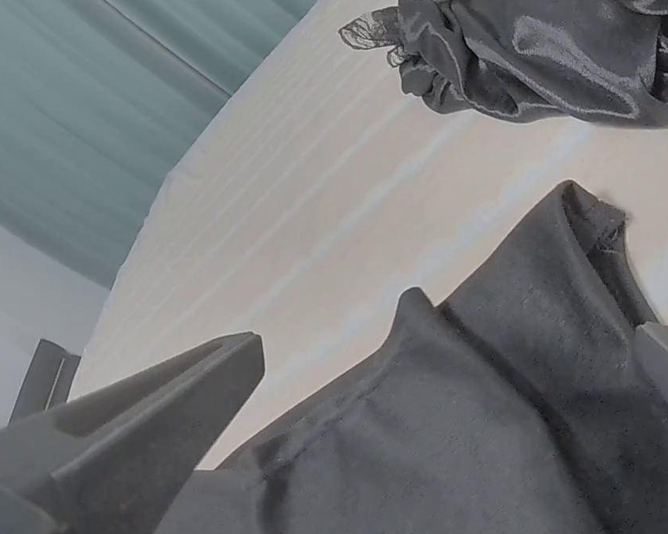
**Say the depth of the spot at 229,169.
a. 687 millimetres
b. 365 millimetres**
a

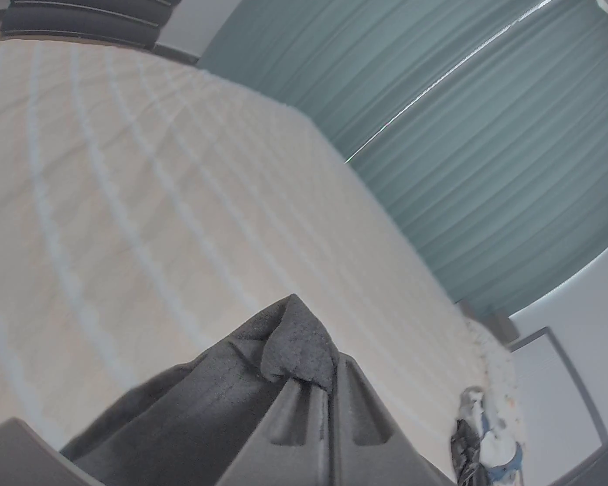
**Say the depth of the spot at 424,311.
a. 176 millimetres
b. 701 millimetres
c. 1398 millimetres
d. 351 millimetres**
b

